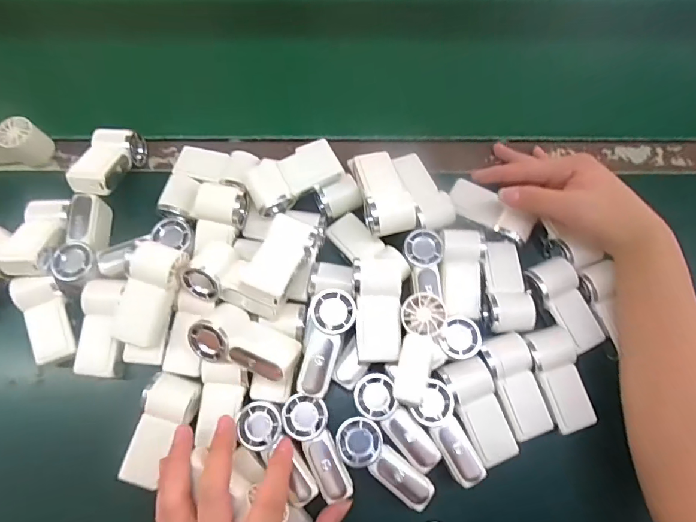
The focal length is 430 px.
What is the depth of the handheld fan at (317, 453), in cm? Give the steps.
Endpoints: (295, 394), (334, 503)
Physical size ≈ 10.3 cm
Size in pixels = √((334 - 295)² + (503 - 394)²) = 116 px
Depth = focal length × physical size / size in pixels = 430 × 10.3 / 116 = 38.2 cm
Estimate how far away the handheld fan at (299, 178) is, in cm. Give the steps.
Endpoints: (250, 196), (333, 150)
Physical size ≈ 9.8 cm
Size in pixels = √((333 - 250)² + (196 - 150)²) = 95 px
Depth = focal length × physical size / size in pixels = 430 × 9.8 / 95 = 44.4 cm
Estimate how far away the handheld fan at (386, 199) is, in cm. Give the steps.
Endpoints: (372, 152), (397, 233)
Physical size ≈ 8.6 cm
Size in pixels = √((397 - 372)² + (233 - 152)²) = 85 px
Depth = focal length × physical size / size in pixels = 430 × 8.6 / 85 = 43.5 cm
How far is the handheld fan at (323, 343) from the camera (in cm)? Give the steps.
Endpoints: (335, 288), (318, 397)
Physical size ≈ 9.9 cm
Size in pixels = √((335 - 318)² + (397 - 288)²) = 110 px
Depth = focal length × physical size / size in pixels = 430 × 9.9 / 110 = 38.7 cm
